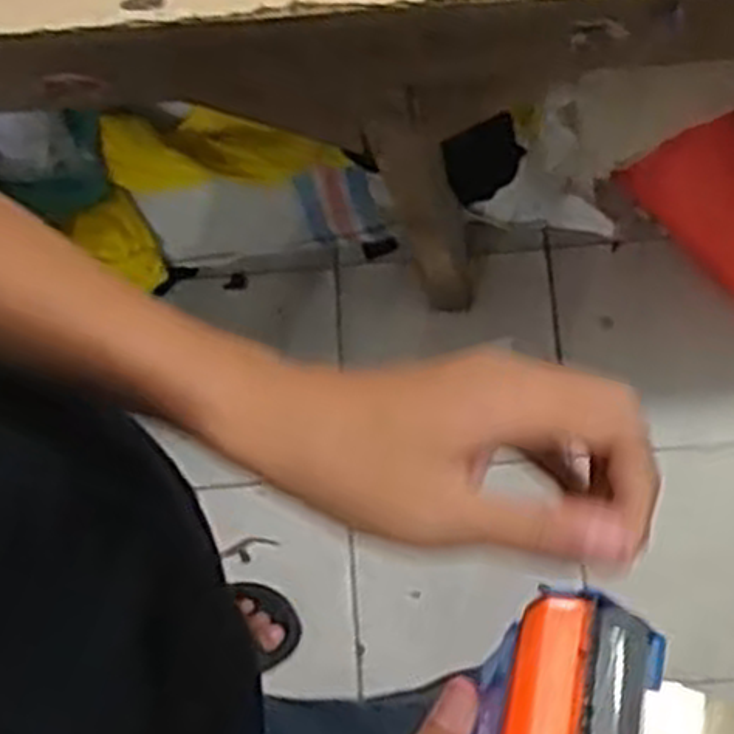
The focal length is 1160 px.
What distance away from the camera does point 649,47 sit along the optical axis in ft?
2.878

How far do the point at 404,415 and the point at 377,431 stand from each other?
0.46 inches

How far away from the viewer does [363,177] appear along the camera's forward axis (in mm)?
1394

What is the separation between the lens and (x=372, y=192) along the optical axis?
140.4 cm

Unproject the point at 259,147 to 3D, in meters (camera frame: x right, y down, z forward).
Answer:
(-0.123, -0.252, 1.319)

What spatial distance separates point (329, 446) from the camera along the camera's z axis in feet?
1.376

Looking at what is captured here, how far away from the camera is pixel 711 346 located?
1577mm

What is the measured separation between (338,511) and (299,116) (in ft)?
1.973

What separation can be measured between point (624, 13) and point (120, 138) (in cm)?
71.2

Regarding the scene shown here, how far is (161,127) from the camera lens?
1.345 meters

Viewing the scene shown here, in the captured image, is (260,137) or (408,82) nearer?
(408,82)

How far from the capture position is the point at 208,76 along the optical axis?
887mm

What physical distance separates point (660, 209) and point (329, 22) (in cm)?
85.8

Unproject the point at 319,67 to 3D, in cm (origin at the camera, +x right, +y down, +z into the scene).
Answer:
(-3.6, -23.3, 88.9)

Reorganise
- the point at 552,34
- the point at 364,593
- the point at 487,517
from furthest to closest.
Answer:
the point at 364,593 > the point at 552,34 > the point at 487,517

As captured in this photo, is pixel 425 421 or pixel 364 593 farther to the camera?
pixel 364 593

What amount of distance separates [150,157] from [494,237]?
464 mm

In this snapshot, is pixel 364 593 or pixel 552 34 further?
pixel 364 593

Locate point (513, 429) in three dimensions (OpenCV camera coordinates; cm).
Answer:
(5.2, 2.2, 41.0)

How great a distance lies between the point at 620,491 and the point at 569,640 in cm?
9.0

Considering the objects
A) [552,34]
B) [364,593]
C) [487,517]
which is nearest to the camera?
[487,517]

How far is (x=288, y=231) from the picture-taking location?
1.446 m

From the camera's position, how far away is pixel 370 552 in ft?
4.986
